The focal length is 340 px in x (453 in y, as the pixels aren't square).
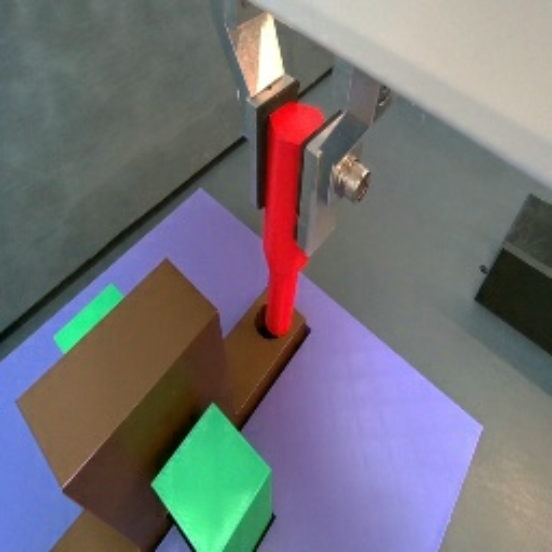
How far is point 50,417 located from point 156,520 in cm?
6.9

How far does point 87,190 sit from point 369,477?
0.290m

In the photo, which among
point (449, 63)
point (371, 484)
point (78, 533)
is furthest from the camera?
point (371, 484)

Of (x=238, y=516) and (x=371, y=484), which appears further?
(x=371, y=484)

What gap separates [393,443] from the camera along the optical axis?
176 millimetres

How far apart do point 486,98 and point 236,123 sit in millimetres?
357

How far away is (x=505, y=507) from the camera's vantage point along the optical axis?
8.21 inches

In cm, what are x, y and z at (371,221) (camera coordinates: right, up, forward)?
(10.2, 4.3, 33.5)

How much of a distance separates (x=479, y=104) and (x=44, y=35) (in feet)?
1.156

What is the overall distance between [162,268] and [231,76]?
310 millimetres

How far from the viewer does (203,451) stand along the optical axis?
0.121m

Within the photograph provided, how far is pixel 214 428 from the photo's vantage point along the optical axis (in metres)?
0.126

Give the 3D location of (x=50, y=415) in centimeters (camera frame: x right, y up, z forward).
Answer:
(-6.7, -3.1, 10.2)

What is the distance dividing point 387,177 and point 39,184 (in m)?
0.336

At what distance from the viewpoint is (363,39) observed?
7.2 centimetres

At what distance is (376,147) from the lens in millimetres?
394

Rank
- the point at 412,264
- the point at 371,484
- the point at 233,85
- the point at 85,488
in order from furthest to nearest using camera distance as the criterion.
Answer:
the point at 233,85, the point at 412,264, the point at 371,484, the point at 85,488

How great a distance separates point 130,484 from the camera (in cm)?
11.8

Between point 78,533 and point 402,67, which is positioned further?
point 78,533

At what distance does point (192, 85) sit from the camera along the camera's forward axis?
0.363m

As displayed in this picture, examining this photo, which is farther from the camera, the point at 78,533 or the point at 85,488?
the point at 78,533

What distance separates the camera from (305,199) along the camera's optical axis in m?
0.126

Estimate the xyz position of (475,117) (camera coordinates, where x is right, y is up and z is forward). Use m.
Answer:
(0.039, 0.023, 0.063)
